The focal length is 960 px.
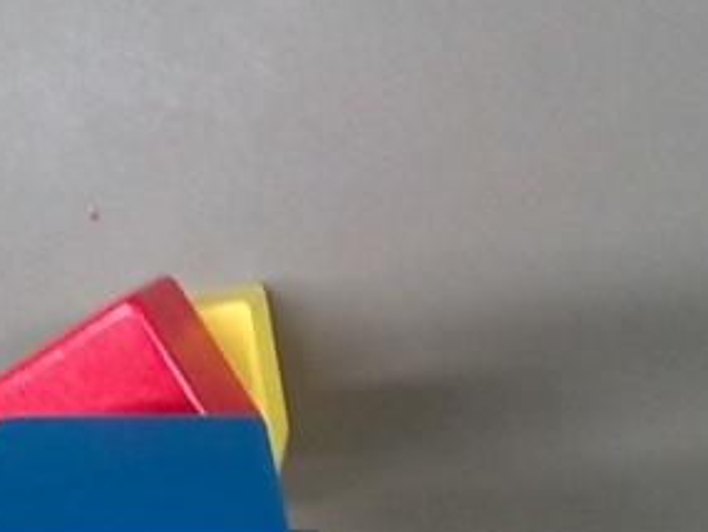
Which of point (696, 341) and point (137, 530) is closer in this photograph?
point (137, 530)

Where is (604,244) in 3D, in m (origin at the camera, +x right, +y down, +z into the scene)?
(0.073, -0.007, 0.304)

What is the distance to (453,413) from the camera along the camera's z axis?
1.007 feet

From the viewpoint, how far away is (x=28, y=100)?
29.4 cm

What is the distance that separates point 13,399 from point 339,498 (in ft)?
0.460

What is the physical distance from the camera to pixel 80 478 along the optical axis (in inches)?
5.63

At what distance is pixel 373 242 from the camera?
0.990ft

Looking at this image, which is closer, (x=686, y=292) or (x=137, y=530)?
(x=137, y=530)

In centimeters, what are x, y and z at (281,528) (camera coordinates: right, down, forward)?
(-1.0, 3.6, 13.4)

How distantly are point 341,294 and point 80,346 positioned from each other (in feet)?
0.399

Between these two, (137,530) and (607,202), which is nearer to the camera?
(137,530)

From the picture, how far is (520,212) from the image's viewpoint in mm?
302

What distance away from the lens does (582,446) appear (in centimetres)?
30.9

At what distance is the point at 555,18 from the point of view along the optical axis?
0.298 m

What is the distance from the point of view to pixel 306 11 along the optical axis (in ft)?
0.967

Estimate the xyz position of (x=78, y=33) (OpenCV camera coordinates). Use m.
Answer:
(-0.087, -0.074, 0.293)

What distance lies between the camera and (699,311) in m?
0.307

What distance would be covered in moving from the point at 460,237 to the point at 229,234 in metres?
0.071

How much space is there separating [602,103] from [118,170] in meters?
0.148

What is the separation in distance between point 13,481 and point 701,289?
22.7 centimetres
